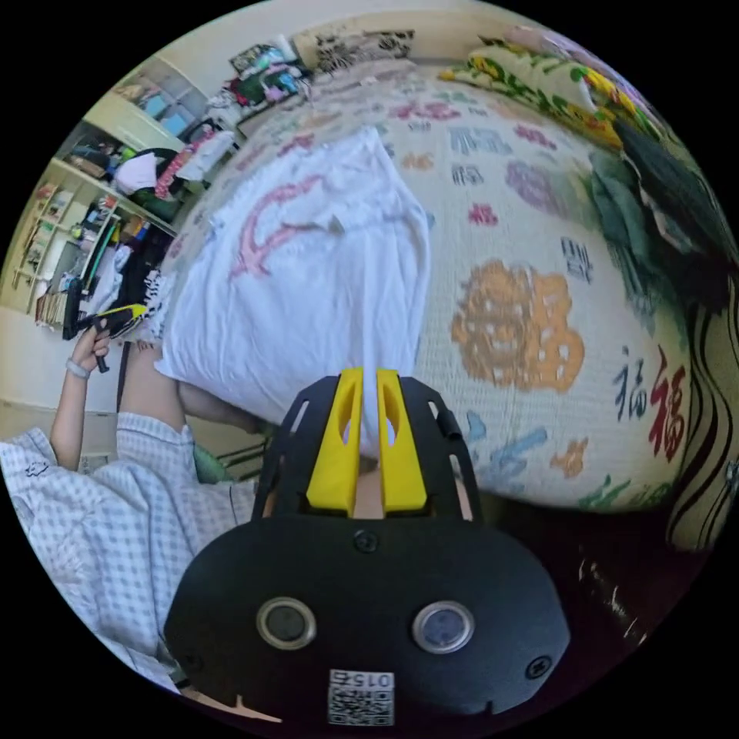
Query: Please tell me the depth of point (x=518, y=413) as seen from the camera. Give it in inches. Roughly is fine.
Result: It's about 10 inches away.
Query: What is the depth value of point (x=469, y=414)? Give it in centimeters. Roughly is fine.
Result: About 27 centimeters.
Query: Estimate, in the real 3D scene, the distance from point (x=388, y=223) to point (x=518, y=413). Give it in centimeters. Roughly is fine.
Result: They're about 37 centimeters apart.
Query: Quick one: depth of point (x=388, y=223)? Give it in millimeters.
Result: Depth: 333 millimeters.
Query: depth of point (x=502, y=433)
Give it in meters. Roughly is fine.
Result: Somewhere near 0.26 meters.
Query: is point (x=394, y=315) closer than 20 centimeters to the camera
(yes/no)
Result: No.
